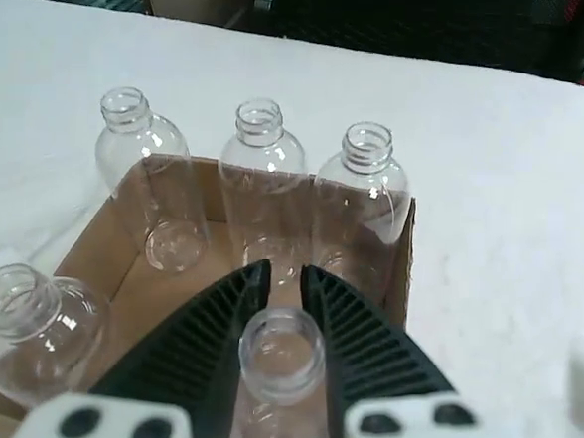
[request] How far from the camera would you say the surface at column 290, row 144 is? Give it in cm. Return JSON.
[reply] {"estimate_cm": 19.6}
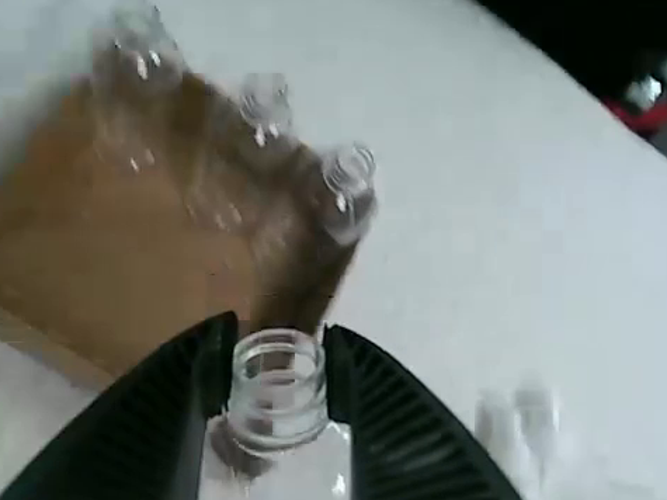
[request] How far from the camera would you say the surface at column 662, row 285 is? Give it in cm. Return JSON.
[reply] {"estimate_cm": 43.9}
